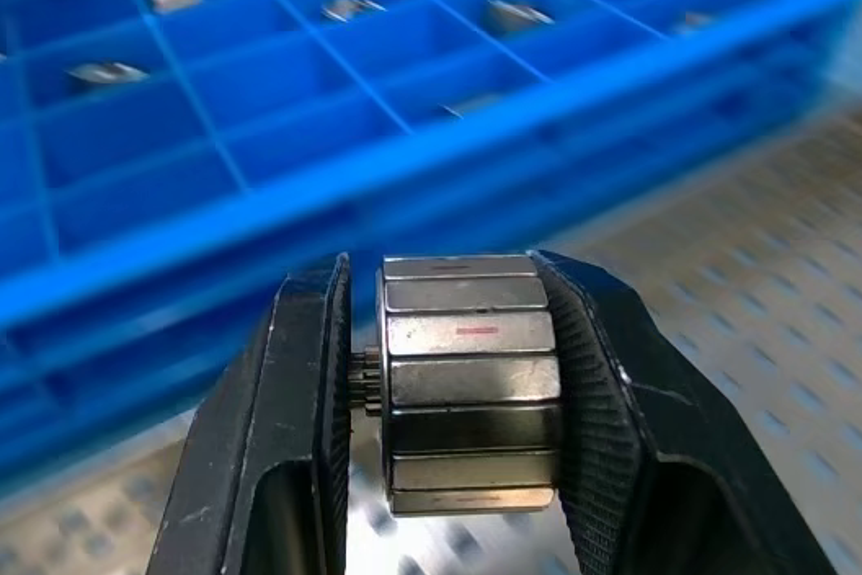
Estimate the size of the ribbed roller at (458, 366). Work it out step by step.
Real span ≈ 3.3 cm
Opposite edges: (455, 258), (464, 512)
Span in pixels = √((464 - 455)² + (512 - 258)²) = 254 px
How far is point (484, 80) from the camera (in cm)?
24.8
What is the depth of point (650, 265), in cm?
20.5
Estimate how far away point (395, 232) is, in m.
0.184
